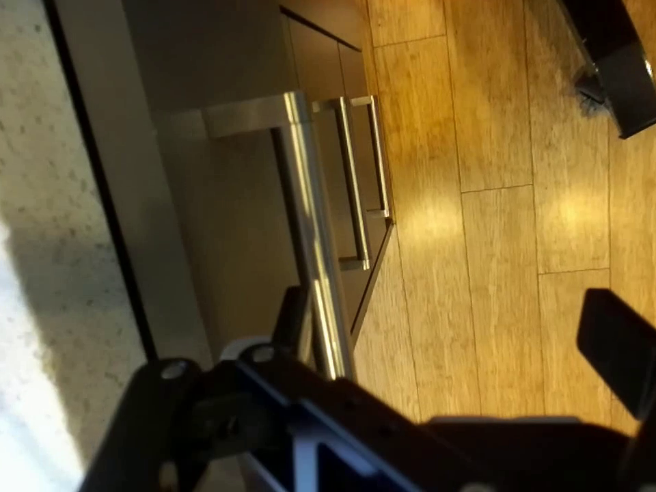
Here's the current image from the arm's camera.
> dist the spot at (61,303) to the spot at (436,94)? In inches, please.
roughly 35.3 inches
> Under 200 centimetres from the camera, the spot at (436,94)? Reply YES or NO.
YES
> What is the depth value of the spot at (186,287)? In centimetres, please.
roughly 15.1 centimetres
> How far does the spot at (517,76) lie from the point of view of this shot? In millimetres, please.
roughly 898 millimetres
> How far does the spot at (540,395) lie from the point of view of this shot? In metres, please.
roughly 1.052 metres
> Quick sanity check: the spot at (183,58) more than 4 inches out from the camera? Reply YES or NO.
YES
